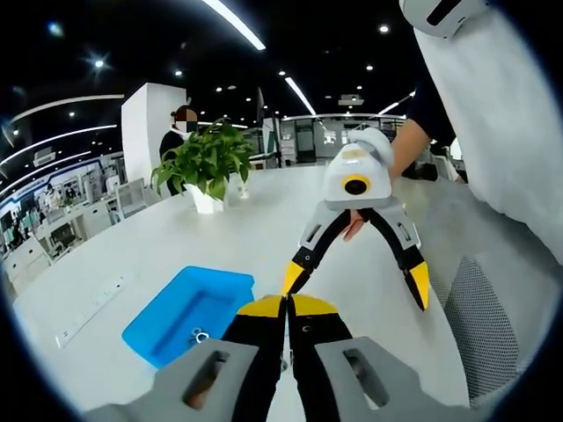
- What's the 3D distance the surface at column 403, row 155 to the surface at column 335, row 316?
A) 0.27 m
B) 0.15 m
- A)
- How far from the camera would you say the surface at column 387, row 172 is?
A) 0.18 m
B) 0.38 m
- A)
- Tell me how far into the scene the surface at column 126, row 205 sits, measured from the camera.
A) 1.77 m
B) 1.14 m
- A)
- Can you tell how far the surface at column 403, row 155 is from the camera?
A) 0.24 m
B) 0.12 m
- A)
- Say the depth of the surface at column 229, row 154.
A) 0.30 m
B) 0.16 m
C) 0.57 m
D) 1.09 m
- C)
